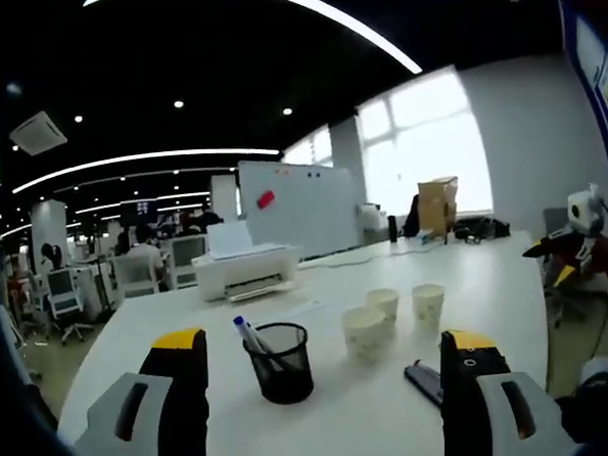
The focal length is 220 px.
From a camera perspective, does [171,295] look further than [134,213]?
No

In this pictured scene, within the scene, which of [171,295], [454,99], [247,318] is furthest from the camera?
[454,99]

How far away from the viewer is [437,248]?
1.09 m

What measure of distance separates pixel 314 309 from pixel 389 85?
3.01 meters

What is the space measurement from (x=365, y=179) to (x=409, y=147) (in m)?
0.87

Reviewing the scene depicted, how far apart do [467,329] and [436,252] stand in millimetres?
827

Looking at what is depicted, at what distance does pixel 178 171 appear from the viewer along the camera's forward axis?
177.25 inches

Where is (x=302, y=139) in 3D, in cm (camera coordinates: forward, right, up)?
(436.0, -4.1, 189.5)

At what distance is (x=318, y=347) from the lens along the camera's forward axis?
37.8cm

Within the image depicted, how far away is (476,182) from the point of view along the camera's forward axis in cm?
170.4

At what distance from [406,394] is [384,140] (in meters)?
3.06

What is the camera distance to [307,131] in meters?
4.07

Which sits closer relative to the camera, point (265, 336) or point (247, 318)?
point (265, 336)

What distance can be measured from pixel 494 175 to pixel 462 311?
2.06 m

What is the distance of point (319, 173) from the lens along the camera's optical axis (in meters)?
1.45

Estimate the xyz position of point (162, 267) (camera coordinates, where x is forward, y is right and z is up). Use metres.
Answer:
(2.058, -1.628, -0.434)

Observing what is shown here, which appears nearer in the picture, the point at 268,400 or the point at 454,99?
the point at 268,400

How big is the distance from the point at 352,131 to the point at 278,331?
3401 mm

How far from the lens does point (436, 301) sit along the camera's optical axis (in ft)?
1.09

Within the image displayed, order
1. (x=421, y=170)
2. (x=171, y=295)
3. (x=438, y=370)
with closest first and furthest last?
(x=438, y=370)
(x=171, y=295)
(x=421, y=170)

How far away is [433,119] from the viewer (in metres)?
1.99

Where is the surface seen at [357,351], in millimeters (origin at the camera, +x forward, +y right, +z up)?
(296, 82, -196)

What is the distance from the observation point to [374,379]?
0.826ft
